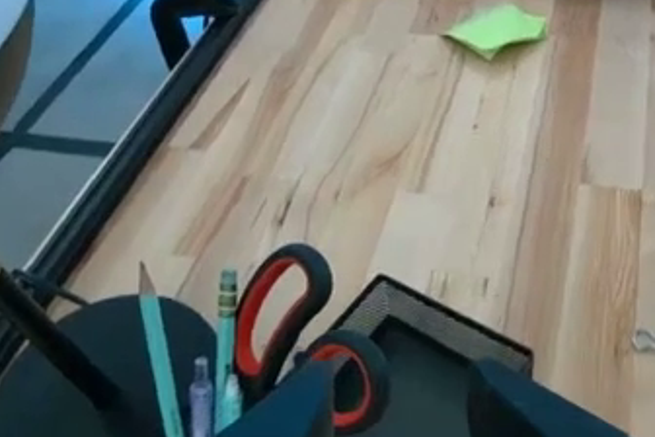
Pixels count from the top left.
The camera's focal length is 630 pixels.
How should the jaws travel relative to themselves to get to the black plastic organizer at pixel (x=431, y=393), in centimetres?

About 3.9 cm to the right, 13.4 cm down and 23.2 cm forward.

